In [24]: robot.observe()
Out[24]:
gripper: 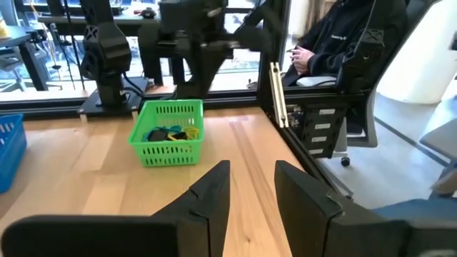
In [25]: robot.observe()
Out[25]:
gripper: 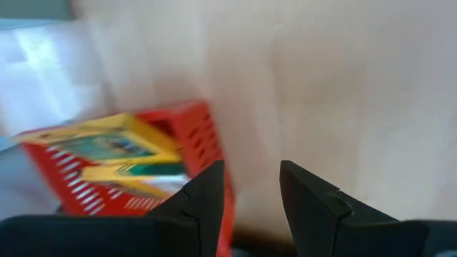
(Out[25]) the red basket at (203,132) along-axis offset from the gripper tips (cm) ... 5.0
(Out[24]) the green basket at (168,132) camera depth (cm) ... 41.0
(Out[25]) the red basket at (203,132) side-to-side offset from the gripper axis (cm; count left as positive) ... 2.8
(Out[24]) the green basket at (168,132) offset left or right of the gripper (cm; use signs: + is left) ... 12.1
